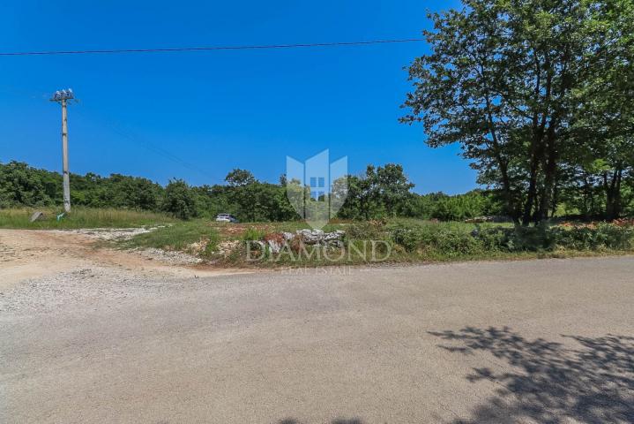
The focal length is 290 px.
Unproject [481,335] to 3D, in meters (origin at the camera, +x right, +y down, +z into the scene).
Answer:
(1.82, 1.36, 3.18)

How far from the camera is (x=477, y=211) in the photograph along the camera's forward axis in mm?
30406

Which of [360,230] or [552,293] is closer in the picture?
[552,293]

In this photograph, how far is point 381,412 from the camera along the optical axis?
2.02m

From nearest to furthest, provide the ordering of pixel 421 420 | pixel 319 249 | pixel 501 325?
pixel 421 420 < pixel 501 325 < pixel 319 249

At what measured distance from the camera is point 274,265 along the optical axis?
6828 millimetres

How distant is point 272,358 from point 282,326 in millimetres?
719

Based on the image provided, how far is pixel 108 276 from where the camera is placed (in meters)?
5.72

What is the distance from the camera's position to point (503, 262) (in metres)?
6.92

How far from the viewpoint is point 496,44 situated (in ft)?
28.4

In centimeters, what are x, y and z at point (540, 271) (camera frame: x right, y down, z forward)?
(464, 124, 598)

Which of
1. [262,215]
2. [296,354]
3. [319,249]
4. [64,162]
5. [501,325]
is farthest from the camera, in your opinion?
[262,215]

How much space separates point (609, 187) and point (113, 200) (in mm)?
55546

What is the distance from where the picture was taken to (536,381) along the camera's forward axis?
2.37m

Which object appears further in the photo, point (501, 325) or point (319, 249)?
point (319, 249)

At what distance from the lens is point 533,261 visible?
709 centimetres

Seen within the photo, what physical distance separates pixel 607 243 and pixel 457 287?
671cm

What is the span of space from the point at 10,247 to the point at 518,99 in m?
15.6

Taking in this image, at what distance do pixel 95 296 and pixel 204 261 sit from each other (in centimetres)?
286

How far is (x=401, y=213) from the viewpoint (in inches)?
981

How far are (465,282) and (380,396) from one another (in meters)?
3.80

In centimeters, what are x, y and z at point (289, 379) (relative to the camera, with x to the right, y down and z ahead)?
(-23, 138, 238)

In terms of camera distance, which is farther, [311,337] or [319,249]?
[319,249]
